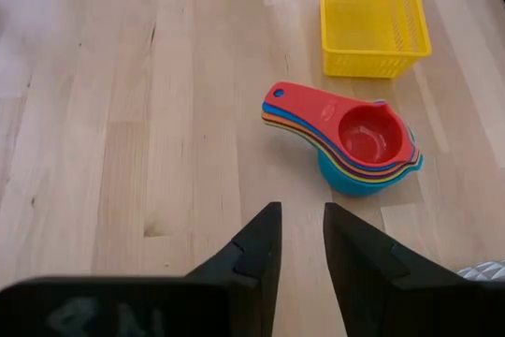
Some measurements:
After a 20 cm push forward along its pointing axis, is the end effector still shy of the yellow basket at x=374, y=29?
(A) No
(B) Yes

B

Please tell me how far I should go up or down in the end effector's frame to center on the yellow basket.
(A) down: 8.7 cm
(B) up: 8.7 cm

B

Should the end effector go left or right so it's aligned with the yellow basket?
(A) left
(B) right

B

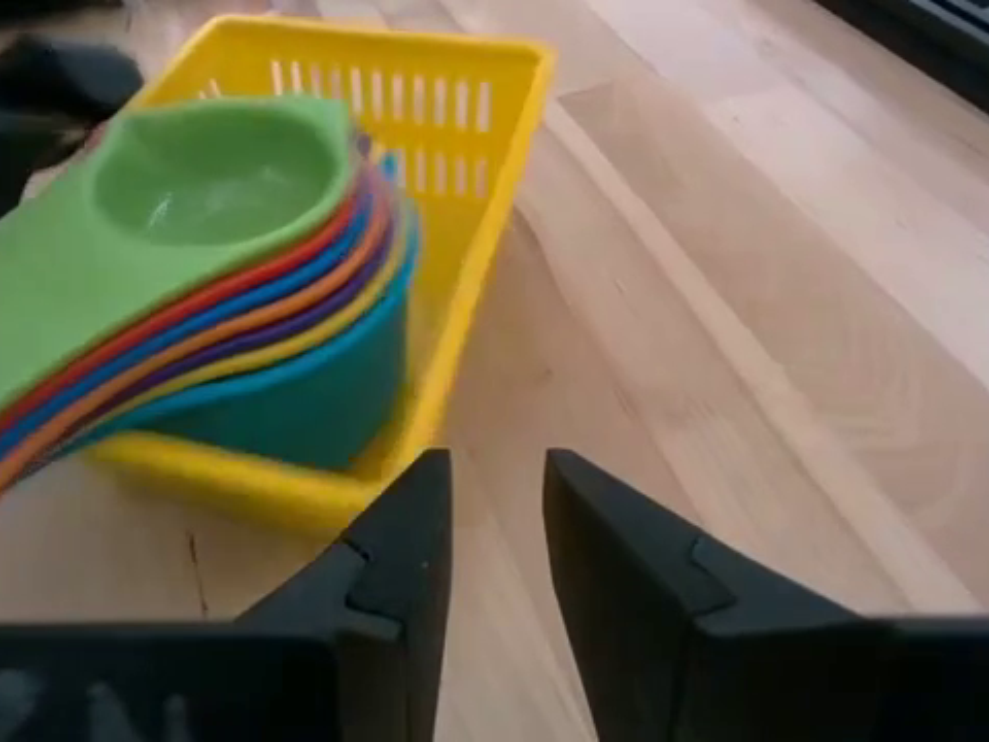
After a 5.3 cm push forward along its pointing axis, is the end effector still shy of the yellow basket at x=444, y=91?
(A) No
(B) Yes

B

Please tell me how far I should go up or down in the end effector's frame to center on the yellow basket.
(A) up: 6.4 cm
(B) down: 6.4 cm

A

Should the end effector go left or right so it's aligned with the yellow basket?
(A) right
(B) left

B

